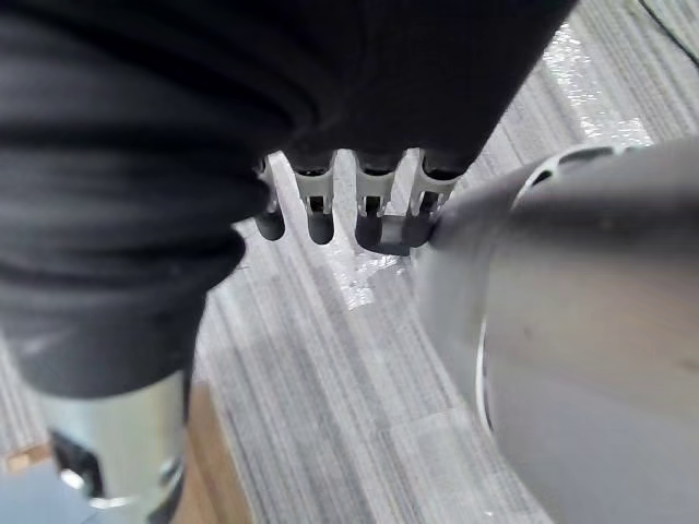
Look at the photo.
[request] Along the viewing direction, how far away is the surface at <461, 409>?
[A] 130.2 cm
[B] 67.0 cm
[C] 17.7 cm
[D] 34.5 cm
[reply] [B] 67.0 cm
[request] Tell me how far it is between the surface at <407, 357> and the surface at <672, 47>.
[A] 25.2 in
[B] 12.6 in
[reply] [A] 25.2 in
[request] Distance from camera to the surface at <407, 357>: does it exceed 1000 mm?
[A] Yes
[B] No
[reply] [B] No
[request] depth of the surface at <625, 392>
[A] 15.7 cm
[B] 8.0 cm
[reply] [B] 8.0 cm
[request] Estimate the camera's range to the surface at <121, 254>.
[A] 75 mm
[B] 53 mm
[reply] [B] 53 mm
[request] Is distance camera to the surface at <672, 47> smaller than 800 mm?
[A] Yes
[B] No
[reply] [A] Yes
